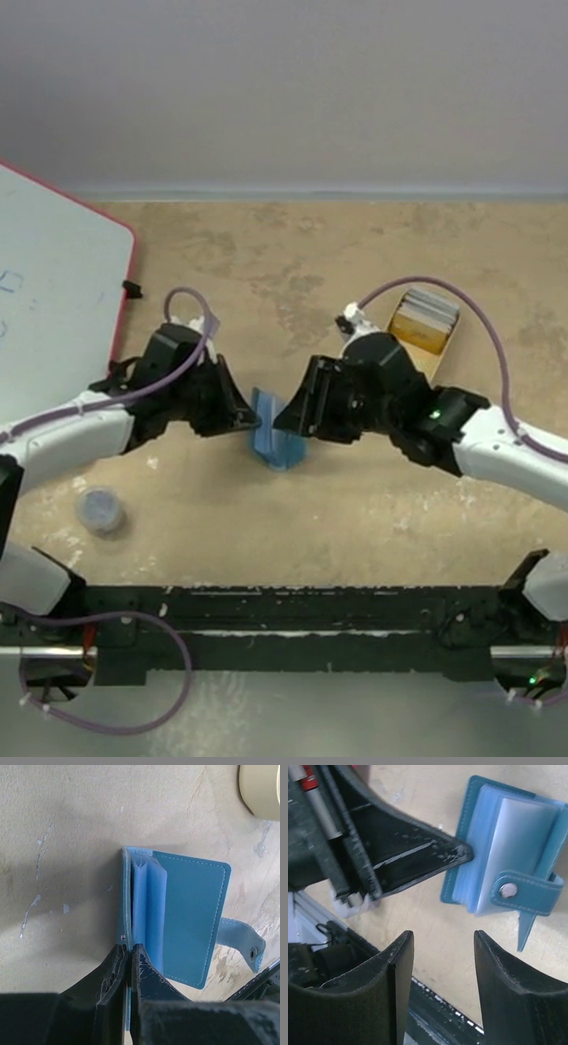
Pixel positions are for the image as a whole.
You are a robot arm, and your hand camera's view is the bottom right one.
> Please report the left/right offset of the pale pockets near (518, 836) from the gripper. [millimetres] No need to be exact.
right: 52 mm
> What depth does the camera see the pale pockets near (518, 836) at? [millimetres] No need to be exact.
178 mm
